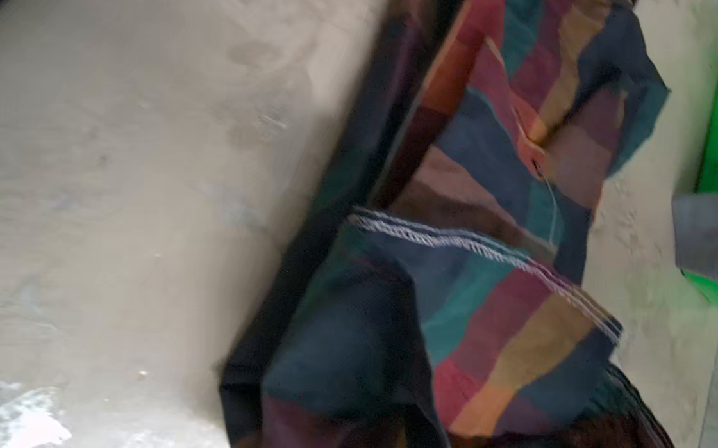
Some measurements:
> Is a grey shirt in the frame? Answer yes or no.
no
